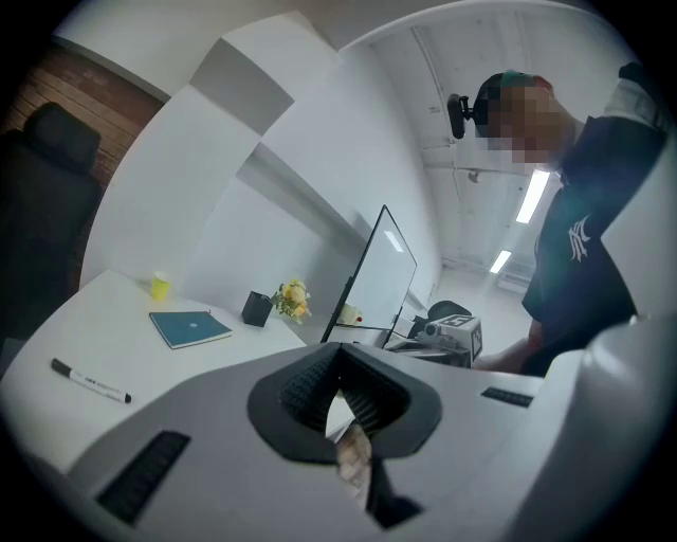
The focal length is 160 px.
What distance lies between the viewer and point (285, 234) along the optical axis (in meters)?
0.931

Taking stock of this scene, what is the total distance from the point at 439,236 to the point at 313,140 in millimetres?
4078

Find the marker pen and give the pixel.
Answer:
[90,380]

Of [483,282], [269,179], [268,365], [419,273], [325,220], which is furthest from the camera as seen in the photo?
[483,282]

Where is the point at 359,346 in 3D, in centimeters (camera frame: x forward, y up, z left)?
(10.2, -5.5, -1.3)

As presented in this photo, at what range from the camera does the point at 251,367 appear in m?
0.067

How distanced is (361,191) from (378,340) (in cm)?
236.8

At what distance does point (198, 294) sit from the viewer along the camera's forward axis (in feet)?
2.099

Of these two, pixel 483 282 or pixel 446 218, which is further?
pixel 483 282

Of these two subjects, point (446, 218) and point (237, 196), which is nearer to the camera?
point (237, 196)

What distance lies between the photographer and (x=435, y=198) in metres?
2.615

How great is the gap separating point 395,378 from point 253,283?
95.3cm

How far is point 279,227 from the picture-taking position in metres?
0.894

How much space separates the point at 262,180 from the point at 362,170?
0.721 metres

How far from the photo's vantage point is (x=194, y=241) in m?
0.460

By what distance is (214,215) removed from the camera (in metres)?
0.623

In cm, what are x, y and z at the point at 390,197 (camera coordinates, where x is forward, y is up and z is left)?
(147.5, 69.2, -50.9)

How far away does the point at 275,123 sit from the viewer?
1.829 ft
